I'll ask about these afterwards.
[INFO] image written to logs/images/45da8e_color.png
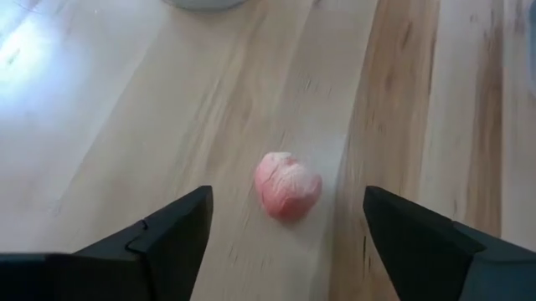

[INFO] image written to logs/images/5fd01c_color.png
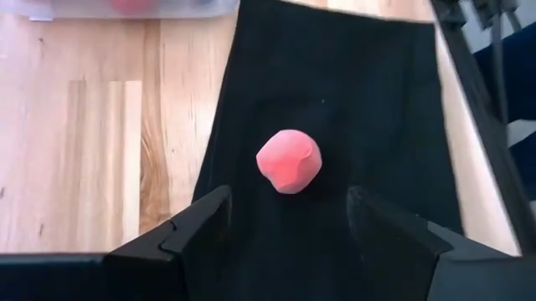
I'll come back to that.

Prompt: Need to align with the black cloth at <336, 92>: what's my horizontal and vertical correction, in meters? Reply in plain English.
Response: In the wrist camera view, aligning the jaws with the black cloth at <336, 92> takes a move of 0.033 m to the right and 0.032 m up.

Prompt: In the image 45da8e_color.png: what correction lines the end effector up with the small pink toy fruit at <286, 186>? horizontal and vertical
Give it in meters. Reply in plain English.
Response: Lining the jaws up with the small pink toy fruit at <286, 186> requires a translation of 0.003 m to the left and 0.002 m up.

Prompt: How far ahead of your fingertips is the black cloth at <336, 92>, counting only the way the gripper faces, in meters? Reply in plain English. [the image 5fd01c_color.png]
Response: Along the gripper's pointing direction, the black cloth at <336, 92> lies ahead of the fingertips by 0.083 m.

